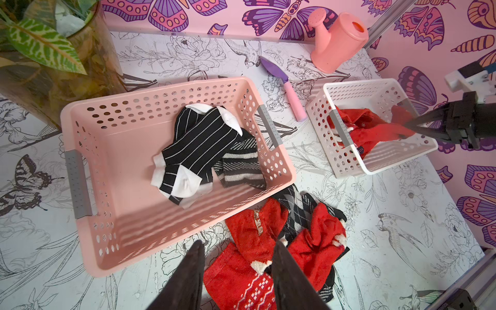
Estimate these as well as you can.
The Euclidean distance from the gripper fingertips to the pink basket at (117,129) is 0.316 m.
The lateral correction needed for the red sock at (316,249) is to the right.
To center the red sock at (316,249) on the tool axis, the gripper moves 0.132 m to the right and 0.187 m down.
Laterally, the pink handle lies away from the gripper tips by 0.148 m to the right.
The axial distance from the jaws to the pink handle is 0.369 m.
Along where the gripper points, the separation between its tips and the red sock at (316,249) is 0.134 m.
